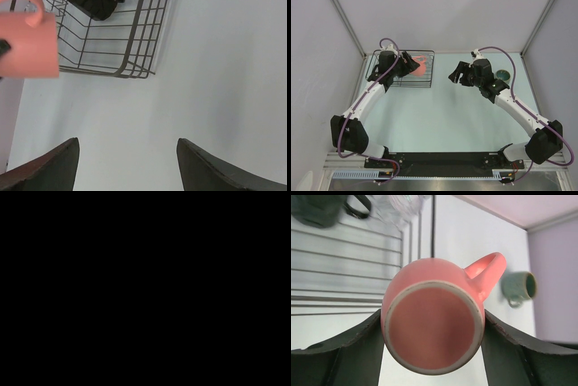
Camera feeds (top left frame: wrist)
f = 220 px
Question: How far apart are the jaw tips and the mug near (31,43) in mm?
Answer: The mug near (31,43) is located 183 millimeters from the end effector's fingertips.

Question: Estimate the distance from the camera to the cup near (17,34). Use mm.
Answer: From where the picture was taken, the cup near (17,34) is about 247 millimeters away.

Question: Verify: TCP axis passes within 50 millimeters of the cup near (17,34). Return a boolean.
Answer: false

